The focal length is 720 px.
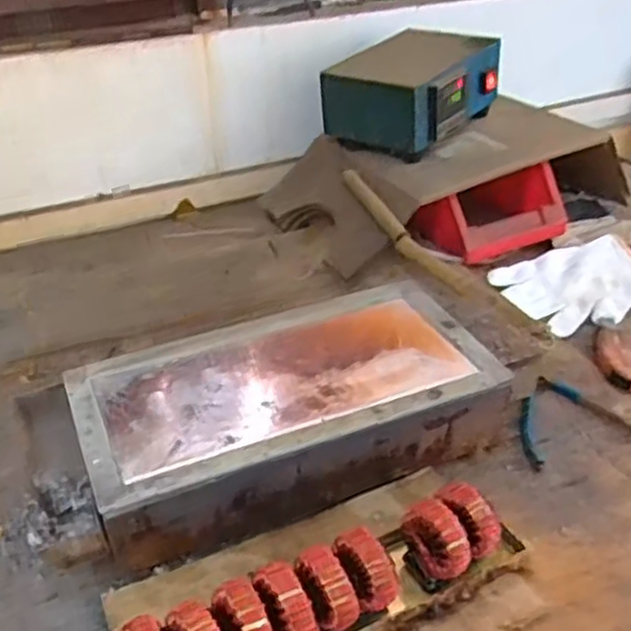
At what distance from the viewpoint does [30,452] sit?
537 millimetres

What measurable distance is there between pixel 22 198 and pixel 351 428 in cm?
63.1

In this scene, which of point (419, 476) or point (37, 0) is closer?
point (419, 476)

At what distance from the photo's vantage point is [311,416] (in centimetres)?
54.2

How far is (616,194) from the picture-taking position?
1011 millimetres

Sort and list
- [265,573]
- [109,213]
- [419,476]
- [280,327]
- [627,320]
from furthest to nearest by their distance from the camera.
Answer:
1. [109,213]
2. [627,320]
3. [280,327]
4. [419,476]
5. [265,573]

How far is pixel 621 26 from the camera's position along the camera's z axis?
5.224 feet

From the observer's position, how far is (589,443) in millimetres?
637

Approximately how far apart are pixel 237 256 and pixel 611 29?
1.160 m

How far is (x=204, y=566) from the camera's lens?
518 millimetres

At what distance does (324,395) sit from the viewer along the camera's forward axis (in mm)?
562

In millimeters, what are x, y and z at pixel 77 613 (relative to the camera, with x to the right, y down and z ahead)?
(-167, 210, 494)

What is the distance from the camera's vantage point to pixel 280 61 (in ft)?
3.319

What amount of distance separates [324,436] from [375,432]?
4.1 centimetres

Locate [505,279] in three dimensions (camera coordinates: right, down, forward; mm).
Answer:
(229, -44, 880)

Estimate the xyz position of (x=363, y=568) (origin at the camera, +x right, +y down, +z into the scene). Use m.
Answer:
(0.031, 0.164, 0.462)

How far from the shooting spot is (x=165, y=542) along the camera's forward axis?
0.502m

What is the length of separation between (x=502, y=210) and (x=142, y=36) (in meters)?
0.530

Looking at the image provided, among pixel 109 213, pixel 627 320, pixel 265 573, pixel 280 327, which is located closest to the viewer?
pixel 265 573

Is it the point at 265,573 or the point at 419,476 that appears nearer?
the point at 265,573

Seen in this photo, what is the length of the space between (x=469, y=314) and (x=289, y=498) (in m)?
0.254

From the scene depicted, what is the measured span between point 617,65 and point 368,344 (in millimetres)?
1309

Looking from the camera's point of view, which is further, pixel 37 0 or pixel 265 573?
pixel 37 0
